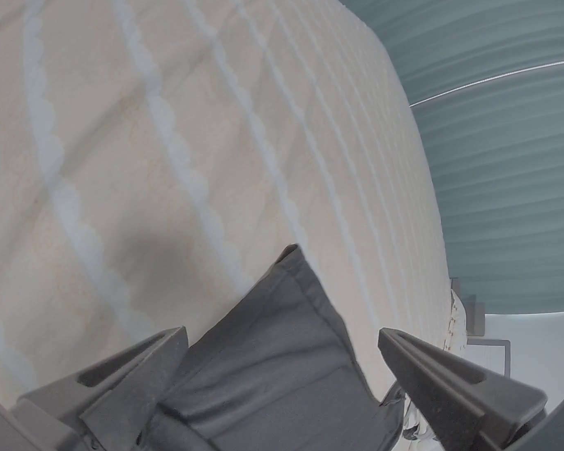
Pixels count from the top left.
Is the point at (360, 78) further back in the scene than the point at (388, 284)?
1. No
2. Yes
2
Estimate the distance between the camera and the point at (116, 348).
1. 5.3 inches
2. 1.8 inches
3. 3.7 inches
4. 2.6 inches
3
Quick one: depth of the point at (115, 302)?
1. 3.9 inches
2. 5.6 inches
1
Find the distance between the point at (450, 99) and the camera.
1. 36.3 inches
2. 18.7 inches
1
